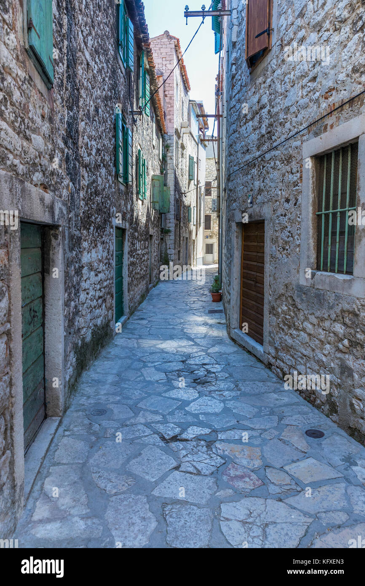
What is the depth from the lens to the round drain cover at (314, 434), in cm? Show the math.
Opposite edges: (305, 433), (324, 433)
True size across the view ≈ 17.4 cm
Size in pixels = 324 - 305 = 19 px
Focal length ≈ 390 px
Distance = focal length * true size / size in pixels = 390 * 17.4 / 19 = 357.2 cm
